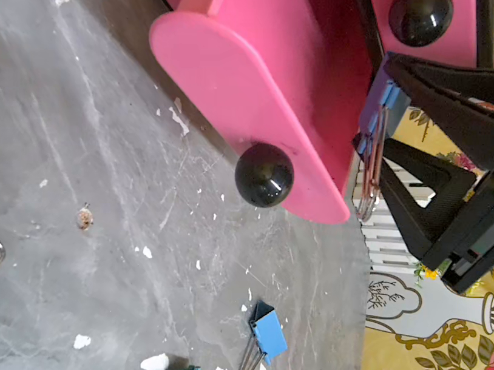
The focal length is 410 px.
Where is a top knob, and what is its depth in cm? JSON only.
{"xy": [419, 14], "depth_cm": 20.0}
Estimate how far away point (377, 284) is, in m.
0.81
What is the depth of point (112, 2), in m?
0.23
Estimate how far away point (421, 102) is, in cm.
20.5
